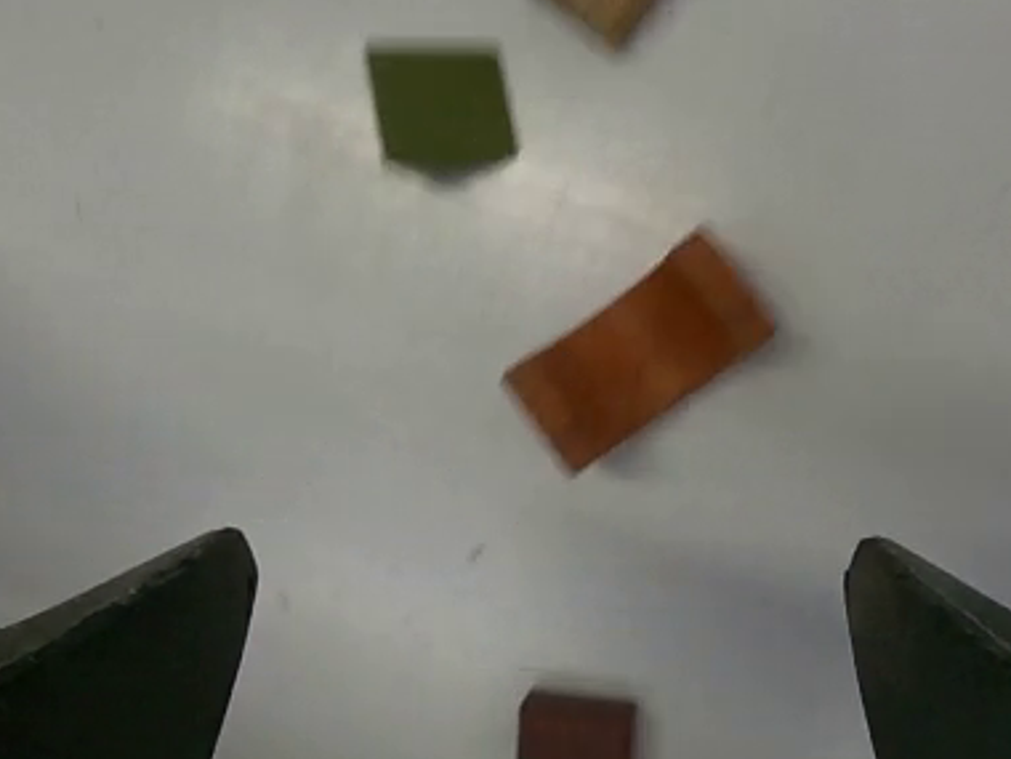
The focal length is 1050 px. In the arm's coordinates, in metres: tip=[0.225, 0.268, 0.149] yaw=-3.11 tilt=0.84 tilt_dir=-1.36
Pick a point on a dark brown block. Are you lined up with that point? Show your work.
Dark brown block: pixel (576, 736)
Where the gripper would land if lowered vertically: (665, 477)
Offset right in the image ≈ -0.022 m
Offset up in the image ≈ -0.069 m
Image right, in the arm's axes = (cos(yaw), sin(yaw)) = (cos(-3.11), sin(-3.11)) = (-1.000, -0.032)
Image up, in the arm's axes = (-sin(yaw), cos(yaw)) = (0.032, -1.000)
Move = offset right * image right + offset up * image up = -0.022 * (-1.000, -0.032) + (-0.069) * (0.032, -1.000) = (0.020, 0.070) m
New position = tip + move = (0.225, 0.268) + (0.020, 0.070) = (0.245, 0.338) m
Length of the move = sqrt(0.020^2 + 0.070^2) = 0.073 m
Lined up (within 0.02 m)? 0.073 >= 0.02, so no
